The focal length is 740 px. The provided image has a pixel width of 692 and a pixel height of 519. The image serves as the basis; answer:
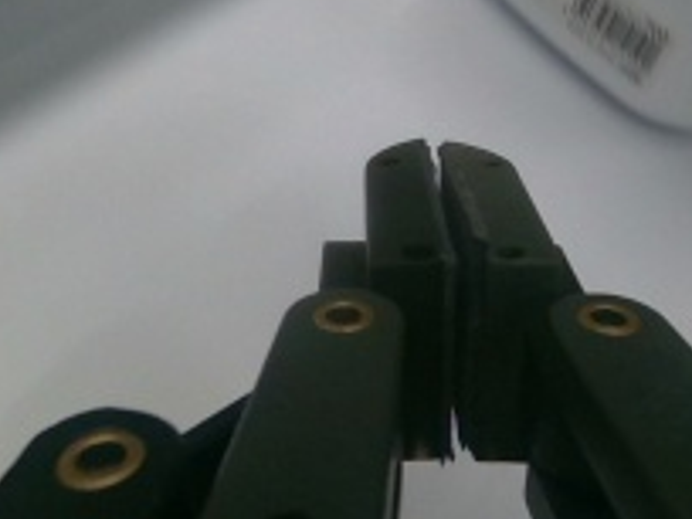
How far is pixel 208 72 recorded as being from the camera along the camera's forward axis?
7.33 inches

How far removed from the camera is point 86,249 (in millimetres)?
159

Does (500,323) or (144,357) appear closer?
(500,323)

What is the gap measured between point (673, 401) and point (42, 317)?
0.410 feet

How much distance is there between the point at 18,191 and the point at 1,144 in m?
0.01

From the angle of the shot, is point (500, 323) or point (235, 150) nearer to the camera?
point (500, 323)

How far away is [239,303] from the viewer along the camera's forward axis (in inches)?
6.14

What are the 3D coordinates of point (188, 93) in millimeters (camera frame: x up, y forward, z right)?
(41, 182, -39)

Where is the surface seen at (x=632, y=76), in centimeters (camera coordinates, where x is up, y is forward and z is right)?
(4.7, 18.4, 7.4)

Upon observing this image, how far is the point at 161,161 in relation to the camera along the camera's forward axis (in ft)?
0.56

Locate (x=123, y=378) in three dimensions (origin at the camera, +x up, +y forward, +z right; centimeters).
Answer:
(-2.3, 14.6, -4.3)

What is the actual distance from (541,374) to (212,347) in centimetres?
8.7

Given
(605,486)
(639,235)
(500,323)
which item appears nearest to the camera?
(605,486)

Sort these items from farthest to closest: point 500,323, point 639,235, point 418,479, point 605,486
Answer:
point 639,235 > point 418,479 > point 500,323 > point 605,486

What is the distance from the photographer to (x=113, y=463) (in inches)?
2.46

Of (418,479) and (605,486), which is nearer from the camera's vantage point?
(605,486)

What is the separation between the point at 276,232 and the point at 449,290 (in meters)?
0.08

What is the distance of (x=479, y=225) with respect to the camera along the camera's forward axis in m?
0.09

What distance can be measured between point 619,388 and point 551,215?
0.11 metres

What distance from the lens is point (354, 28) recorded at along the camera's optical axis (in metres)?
0.20

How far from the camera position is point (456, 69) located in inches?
7.67

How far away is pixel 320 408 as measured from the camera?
65mm

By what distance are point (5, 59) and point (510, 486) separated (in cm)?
15.3
